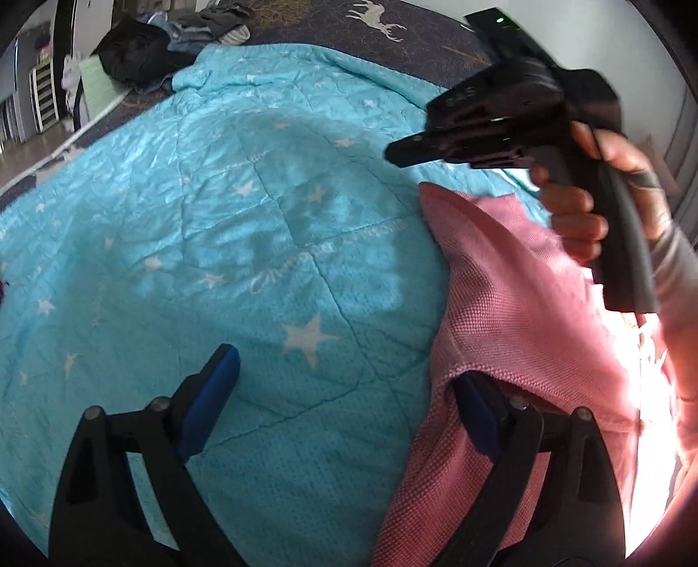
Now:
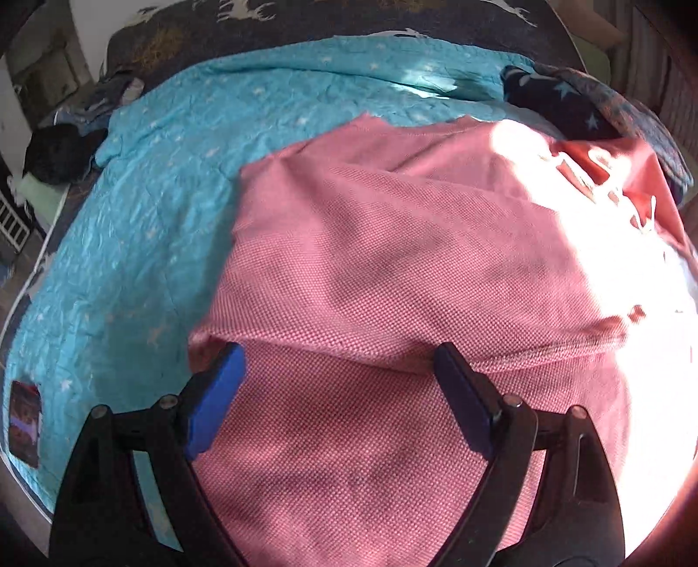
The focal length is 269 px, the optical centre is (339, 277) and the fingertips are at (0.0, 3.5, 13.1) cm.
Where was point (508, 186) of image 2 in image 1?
[594, 306]
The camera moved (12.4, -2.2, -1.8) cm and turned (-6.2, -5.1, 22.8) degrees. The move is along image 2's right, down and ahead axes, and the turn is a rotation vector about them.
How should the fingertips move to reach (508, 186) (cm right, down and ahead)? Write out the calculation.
Match in image 1: (594, 306)
Lens distortion: too large to triangulate
Depth by eye ≈ 15.7 cm
Right of the camera ≈ 12.1 cm
Down from the camera ≈ -6.6 cm
From the fingertips = (right, down, depth) − fingertips = (12.1, -6.6, 15.7) − (0.0, 3.5, 13.1) = (12.1, -10.1, 2.6) cm
Between the fingers? no
